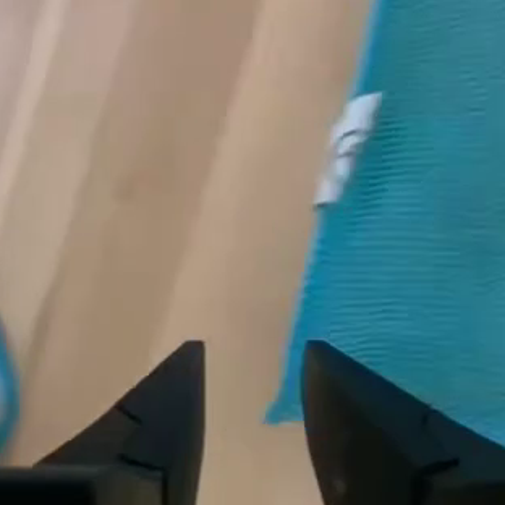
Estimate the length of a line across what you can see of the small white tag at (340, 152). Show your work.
Actual span ≈ 3.2 cm
Edge pixels: (316, 202), (370, 94)
Span in pixels = sqrt((370 - 316)^2 + (202 - 94)^2) = 121 px
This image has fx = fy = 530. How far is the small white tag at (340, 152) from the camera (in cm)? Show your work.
Distance from the camera = focal length * actual span / span in pixels = 530 * 3.2 / 121 = 14.0 cm
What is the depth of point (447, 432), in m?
0.067
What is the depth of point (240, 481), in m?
0.153
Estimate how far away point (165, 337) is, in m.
0.167
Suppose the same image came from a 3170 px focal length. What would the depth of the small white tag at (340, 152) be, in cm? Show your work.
Distance from the camera = focal length * actual span / span in pixels = 3170 * 3.2 / 121 = 83.8 cm
